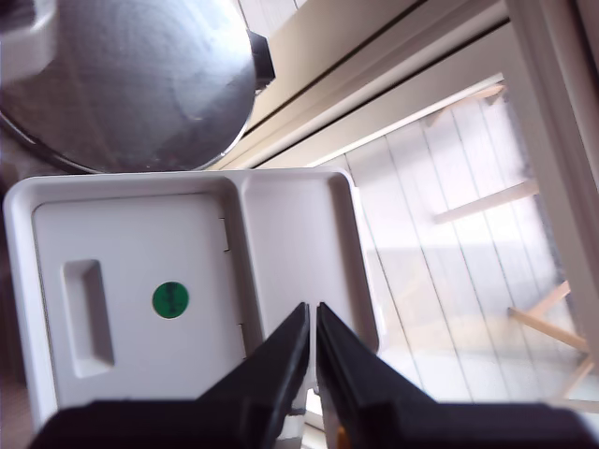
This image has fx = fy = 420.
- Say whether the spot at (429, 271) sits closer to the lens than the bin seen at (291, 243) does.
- No.
